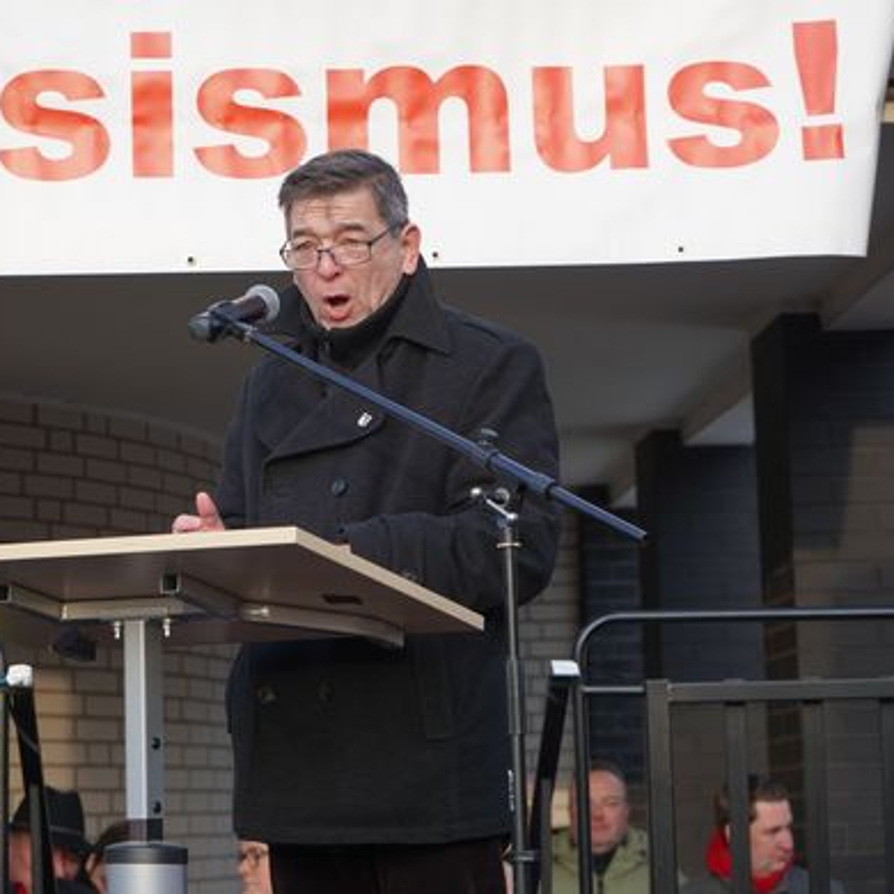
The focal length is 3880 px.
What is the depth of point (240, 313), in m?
5.767
